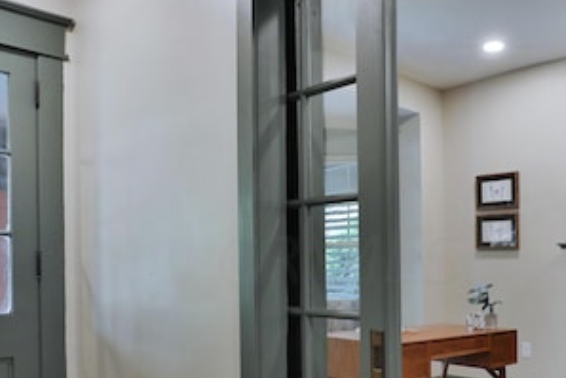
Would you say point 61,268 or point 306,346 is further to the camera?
point 61,268

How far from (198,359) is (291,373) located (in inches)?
17.1

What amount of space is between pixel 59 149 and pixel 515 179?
351cm

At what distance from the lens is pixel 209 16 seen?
96.2 inches

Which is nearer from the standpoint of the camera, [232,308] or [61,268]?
[232,308]

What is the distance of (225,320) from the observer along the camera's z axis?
225 centimetres

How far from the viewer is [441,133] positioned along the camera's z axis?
5.52 m

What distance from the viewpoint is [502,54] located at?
468cm

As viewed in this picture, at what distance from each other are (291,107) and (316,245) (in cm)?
52

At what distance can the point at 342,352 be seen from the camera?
2.00m

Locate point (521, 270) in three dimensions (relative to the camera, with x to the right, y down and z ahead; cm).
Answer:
(200, 68, 482)

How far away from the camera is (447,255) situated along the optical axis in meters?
5.35

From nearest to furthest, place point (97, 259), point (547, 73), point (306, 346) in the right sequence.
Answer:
point (306, 346) → point (97, 259) → point (547, 73)

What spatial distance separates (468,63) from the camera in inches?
193

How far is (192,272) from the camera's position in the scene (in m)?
2.44

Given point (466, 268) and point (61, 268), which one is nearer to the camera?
point (61, 268)

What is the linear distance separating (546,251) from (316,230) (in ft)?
10.7

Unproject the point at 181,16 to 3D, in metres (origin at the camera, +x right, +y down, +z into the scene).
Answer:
(-0.40, -0.69, 2.61)

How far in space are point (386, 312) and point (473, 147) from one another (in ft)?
12.5

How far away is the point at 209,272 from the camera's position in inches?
92.5

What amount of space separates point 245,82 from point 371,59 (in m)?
0.49

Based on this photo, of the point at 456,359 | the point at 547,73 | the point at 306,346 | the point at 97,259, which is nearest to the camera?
the point at 306,346

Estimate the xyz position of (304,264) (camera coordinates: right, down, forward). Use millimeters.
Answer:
(83, 281, 2163)
